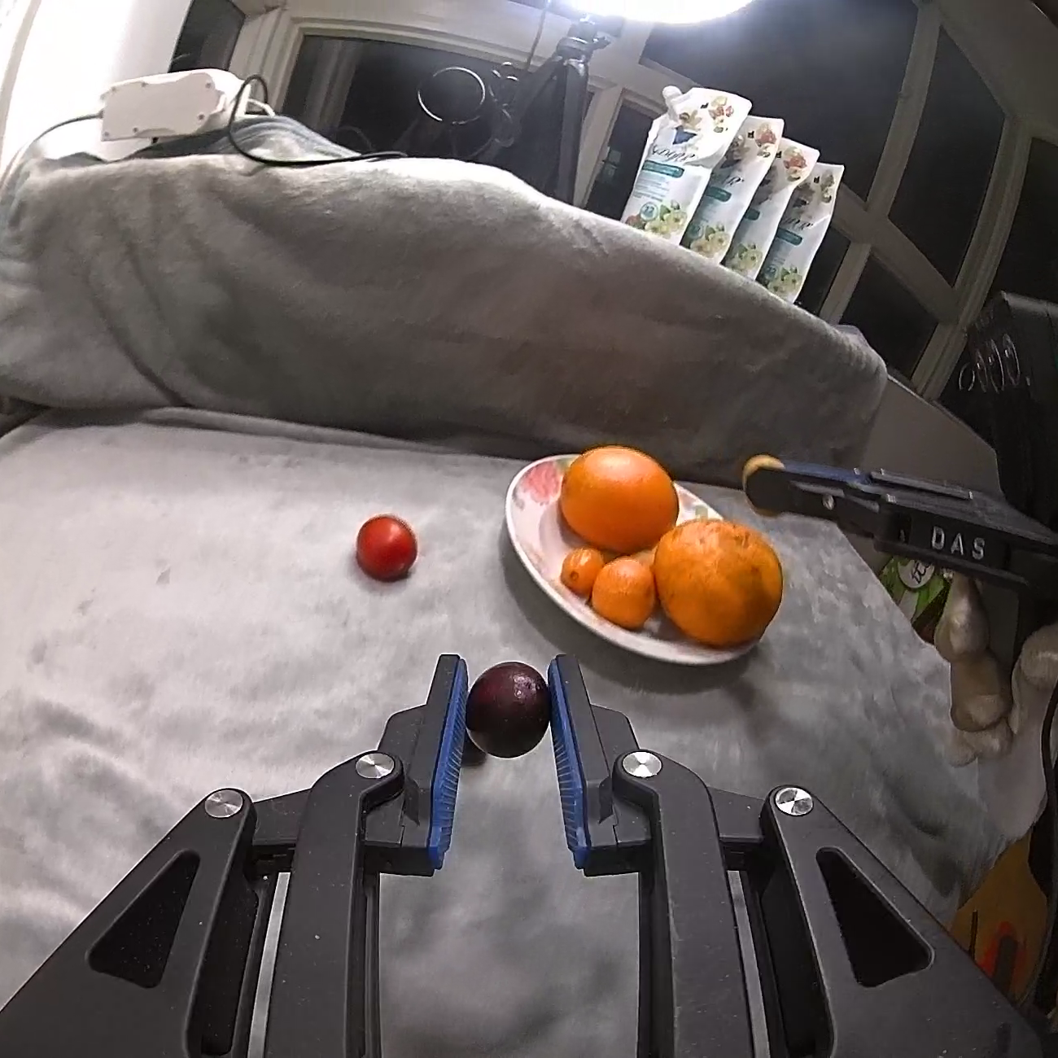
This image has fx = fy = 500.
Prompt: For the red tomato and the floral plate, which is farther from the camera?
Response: the floral plate

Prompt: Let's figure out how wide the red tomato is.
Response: approx. 3.2cm

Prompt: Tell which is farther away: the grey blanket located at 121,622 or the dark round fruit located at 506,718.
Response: the grey blanket

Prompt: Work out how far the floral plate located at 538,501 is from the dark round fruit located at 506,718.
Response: approx. 21.6cm

